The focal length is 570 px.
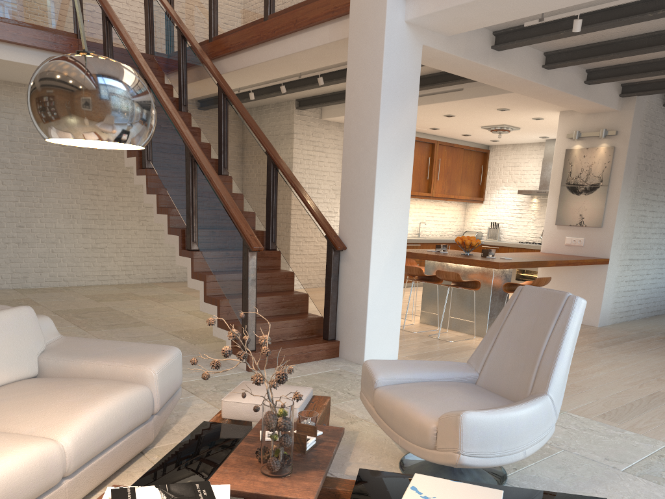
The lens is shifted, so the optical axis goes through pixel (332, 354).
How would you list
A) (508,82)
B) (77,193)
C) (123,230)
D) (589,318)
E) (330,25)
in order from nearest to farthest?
(330,25)
(508,82)
(589,318)
(77,193)
(123,230)

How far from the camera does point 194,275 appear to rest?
5325 millimetres

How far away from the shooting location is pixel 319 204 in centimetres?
975

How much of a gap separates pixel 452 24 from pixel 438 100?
122 inches

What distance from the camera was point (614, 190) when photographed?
7.30 metres

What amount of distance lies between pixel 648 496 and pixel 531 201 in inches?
365

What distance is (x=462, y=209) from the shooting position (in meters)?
12.2

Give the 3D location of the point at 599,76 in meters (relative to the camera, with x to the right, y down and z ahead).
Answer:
(3.00, -3.13, 6.36)

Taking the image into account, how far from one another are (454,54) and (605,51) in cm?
161

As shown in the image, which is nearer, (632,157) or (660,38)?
(660,38)

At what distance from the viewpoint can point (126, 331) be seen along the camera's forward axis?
6057 millimetres

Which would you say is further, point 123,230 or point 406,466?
point 123,230

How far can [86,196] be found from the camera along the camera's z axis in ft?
28.8

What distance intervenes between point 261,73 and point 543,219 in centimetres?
662

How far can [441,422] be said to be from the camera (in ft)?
8.44

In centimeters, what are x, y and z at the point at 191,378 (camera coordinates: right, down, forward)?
(-113, 19, 453)

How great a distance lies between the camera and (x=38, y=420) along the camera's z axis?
96.1 inches

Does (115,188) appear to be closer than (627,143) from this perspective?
No

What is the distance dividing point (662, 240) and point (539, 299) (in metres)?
6.68

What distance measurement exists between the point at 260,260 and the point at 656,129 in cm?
568

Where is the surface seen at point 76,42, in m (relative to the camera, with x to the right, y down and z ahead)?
(-3.12, -3.81, 6.90)

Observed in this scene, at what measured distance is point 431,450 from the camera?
2.66m

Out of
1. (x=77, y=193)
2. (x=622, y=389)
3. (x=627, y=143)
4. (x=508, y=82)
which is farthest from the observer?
(x=77, y=193)
